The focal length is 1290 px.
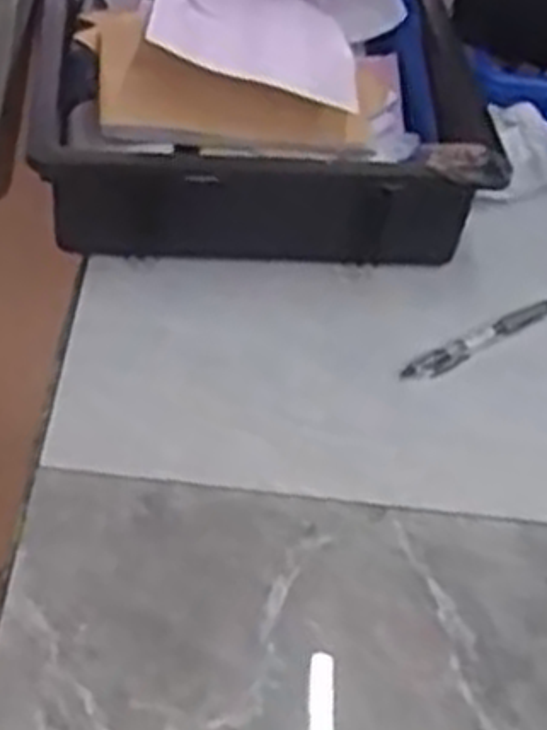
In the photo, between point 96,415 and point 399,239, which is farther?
point 399,239

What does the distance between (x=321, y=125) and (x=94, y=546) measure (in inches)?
13.30

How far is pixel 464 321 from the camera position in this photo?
0.86 m

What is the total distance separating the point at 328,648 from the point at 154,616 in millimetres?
89

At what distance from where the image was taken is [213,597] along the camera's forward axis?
67.8cm

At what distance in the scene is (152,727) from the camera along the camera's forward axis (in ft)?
2.03

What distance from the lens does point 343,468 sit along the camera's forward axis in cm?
75.3

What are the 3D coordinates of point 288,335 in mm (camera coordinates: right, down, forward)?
(10, -20, 846)

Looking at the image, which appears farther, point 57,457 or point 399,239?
point 399,239

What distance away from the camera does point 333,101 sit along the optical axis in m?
0.84

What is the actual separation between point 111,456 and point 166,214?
0.18m

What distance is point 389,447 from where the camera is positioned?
772 mm

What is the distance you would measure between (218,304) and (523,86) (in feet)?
1.04

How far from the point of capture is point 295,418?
785mm

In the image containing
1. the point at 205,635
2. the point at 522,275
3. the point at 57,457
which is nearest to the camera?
the point at 205,635

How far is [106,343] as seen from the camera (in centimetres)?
79.9

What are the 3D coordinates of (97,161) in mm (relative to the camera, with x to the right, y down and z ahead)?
(-111, -128, 804)

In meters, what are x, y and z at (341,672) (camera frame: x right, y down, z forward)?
(0.033, 0.151, 0.658)

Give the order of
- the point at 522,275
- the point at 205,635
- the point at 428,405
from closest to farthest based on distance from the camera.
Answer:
the point at 205,635 → the point at 428,405 → the point at 522,275

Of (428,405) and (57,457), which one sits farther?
(428,405)

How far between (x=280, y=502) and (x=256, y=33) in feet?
1.32

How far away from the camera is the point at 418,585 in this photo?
2.285 ft

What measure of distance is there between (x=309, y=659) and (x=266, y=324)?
25.8 centimetres
